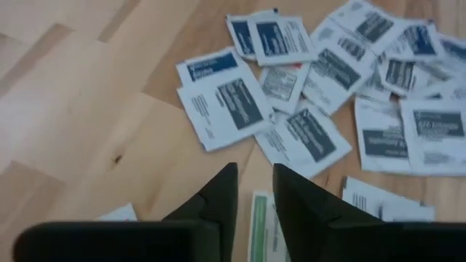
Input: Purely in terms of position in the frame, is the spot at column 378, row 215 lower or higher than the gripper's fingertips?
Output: Lower.
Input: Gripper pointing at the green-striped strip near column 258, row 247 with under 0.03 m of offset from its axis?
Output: Nope.
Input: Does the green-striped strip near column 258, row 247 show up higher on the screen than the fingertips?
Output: Nope.
